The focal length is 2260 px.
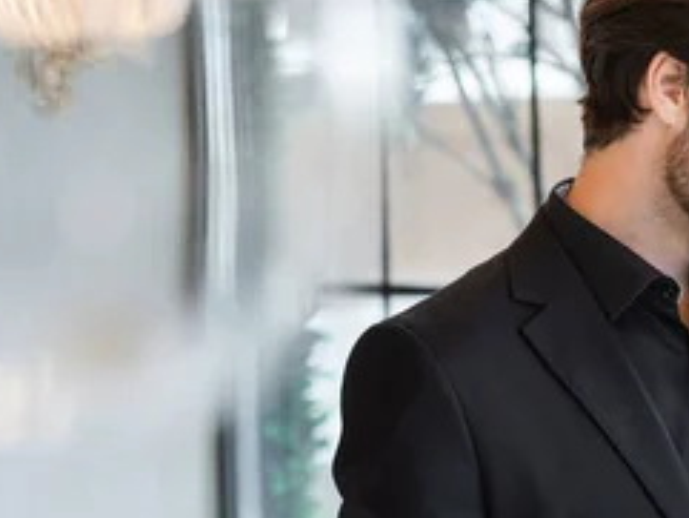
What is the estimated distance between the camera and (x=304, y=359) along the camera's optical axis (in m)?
4.72

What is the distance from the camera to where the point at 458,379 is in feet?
7.09

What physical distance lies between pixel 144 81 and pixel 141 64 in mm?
36

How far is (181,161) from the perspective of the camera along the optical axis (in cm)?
471

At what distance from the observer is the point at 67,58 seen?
4457 millimetres

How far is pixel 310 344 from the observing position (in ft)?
15.5

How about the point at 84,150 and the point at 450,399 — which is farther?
the point at 84,150

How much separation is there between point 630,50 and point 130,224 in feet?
7.93

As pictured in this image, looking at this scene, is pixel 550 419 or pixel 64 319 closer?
pixel 550 419

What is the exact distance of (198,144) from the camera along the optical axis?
186 inches

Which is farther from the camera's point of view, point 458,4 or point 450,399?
point 458,4

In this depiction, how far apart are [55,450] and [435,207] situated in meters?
0.88

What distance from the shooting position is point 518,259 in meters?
2.29

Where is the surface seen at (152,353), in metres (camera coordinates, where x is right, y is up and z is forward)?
(-0.38, -0.19, 4.61)

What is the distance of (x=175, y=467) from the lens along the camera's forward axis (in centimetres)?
470

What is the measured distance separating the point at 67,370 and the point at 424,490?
2.39 metres

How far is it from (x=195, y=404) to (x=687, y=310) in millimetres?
2493

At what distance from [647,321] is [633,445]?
16cm

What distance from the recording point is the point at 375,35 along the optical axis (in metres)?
4.56

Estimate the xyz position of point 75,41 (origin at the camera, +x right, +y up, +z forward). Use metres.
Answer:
(-0.52, 0.42, 4.48)

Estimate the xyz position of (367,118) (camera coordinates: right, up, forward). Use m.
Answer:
(0.05, 0.28, 4.60)
